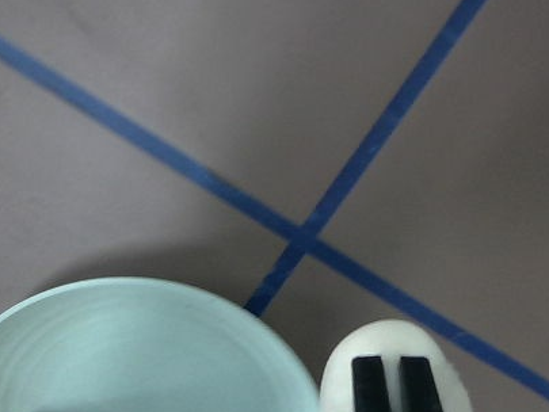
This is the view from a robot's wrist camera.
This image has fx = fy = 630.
> What distance separates pixel (x=82, y=56) from the camera?
~29.9 centimeters
> Taking 22 centimeters as the threshold, is pixel (x=483, y=133) beyond it from the camera? Write 1 for yes and 0 for no.
1
> I'm trying to figure out if pixel (x=95, y=266) or pixel (x=351, y=357) is closer to the camera. Which?
Pixel (x=351, y=357)
> I'd like the distance from the camera to pixel (x=477, y=124).
~29.1 centimeters
> Depth estimate for pixel (x=95, y=275), please.
~33.5 centimeters
> What distance separates pixel (x=134, y=182) from the camera?
~31.6 centimeters
